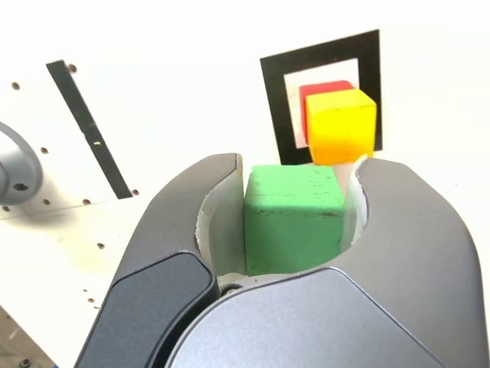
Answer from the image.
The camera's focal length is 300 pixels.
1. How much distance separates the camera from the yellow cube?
192 millimeters.
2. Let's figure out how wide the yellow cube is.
43 millimeters.
